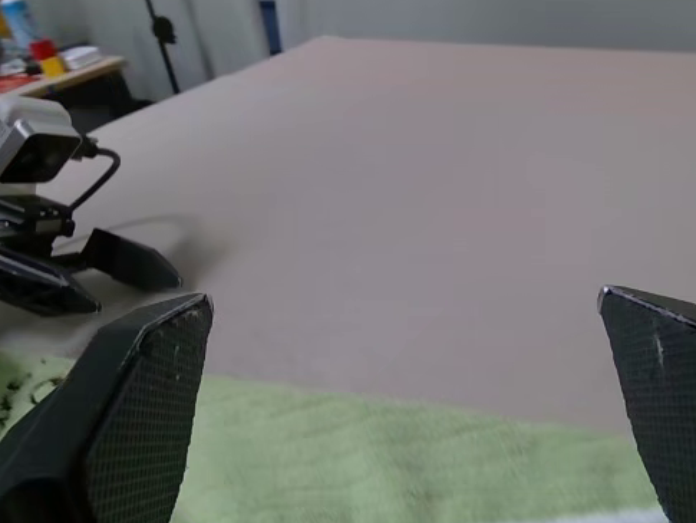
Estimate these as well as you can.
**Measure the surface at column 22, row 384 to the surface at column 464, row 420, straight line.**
approximately 23.8 cm

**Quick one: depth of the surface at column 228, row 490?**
approximately 21.5 cm

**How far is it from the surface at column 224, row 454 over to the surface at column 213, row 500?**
approximately 2.1 cm

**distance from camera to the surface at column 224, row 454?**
approximately 23.0 cm

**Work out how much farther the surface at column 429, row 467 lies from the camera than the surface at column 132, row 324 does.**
approximately 13.1 cm

